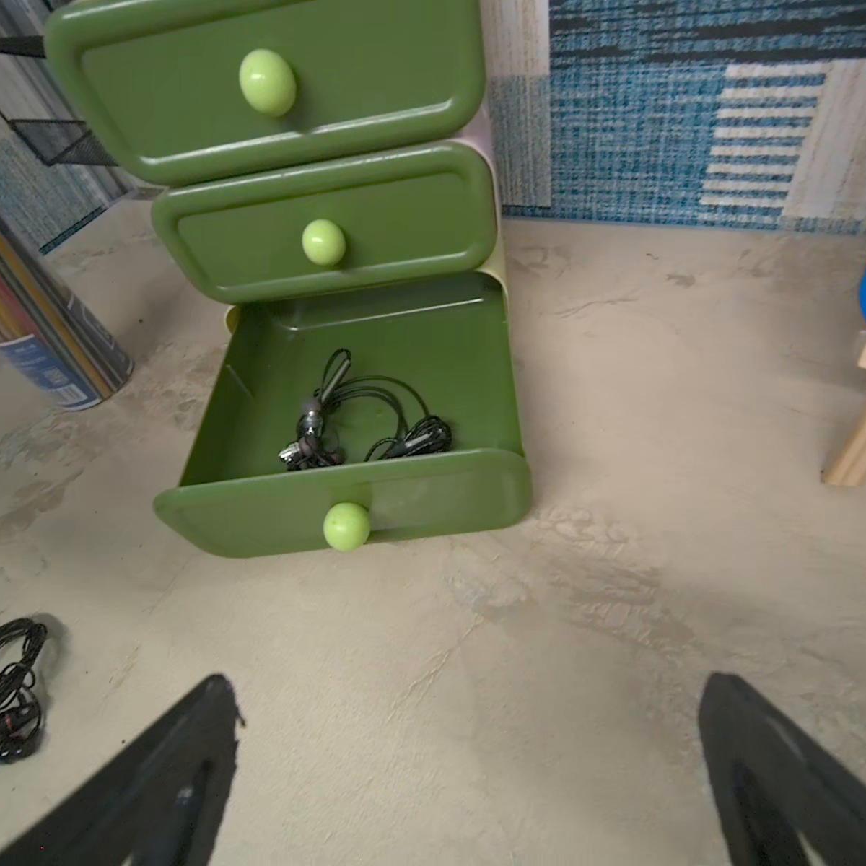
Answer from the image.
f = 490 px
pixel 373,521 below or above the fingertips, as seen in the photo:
above
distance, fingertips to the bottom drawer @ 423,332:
33 cm
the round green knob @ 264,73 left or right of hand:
left
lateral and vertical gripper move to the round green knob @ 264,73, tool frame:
10 cm left / 12 cm up
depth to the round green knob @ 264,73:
22 cm
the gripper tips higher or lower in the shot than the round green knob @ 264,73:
lower
